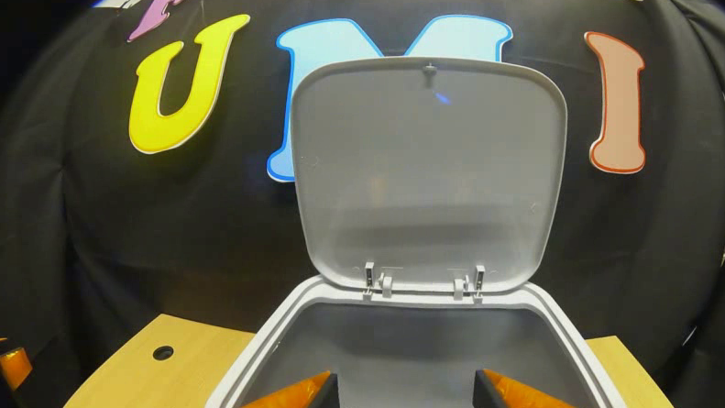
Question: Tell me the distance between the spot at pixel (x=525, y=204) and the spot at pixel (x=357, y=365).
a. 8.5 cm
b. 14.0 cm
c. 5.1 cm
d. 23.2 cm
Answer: d.

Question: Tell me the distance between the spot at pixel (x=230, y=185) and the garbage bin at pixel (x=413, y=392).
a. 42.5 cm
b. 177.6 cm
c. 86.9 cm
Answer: a.

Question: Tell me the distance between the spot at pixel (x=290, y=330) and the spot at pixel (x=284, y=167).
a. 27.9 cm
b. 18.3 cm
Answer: a.

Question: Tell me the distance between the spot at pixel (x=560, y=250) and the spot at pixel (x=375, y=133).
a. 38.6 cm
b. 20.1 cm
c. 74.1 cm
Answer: a.

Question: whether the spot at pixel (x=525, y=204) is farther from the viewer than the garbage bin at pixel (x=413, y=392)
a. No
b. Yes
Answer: a.

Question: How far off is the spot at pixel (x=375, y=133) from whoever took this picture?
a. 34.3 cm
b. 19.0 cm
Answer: b.

